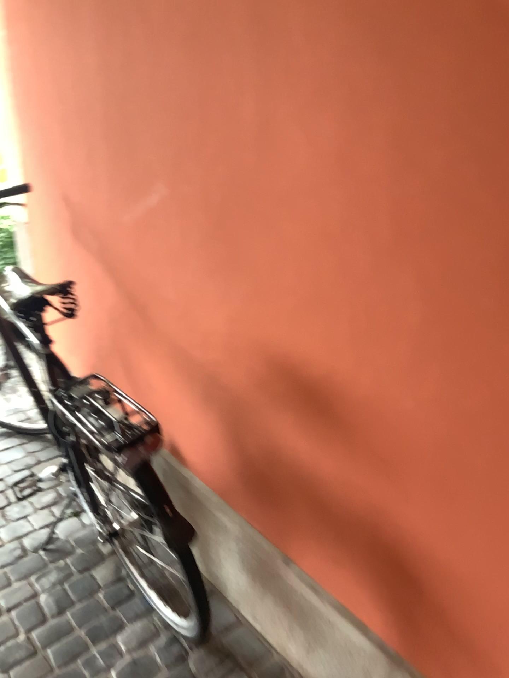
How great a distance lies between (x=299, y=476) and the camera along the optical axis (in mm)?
1354

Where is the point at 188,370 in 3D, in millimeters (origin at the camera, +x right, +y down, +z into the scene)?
(-191, 115, 1661)

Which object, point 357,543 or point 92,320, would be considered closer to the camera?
point 357,543

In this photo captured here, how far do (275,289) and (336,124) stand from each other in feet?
1.25

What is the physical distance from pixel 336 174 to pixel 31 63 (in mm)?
1502

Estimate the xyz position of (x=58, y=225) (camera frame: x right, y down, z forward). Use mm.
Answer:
(-750, -410, 2184)

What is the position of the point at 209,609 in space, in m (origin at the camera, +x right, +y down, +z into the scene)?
(-0.13, 0.84, 1.72)

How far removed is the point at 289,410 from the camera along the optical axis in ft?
4.35

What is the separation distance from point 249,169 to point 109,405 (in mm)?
701

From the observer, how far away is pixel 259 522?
154 cm

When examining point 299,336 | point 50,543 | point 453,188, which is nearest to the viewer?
point 453,188

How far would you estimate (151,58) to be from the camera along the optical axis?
141 cm

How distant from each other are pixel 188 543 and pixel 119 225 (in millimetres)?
1014

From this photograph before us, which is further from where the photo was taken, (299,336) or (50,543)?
(50,543)

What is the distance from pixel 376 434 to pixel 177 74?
3.10 ft

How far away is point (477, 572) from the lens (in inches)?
39.2

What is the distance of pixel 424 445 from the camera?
3.39ft

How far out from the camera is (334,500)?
1271 mm

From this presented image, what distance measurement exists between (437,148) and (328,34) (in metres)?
0.30

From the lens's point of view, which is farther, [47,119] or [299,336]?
[47,119]

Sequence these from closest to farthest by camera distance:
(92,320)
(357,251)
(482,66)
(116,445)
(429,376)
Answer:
1. (482,66)
2. (429,376)
3. (357,251)
4. (116,445)
5. (92,320)

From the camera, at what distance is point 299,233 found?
116 cm

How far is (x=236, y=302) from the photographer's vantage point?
139cm
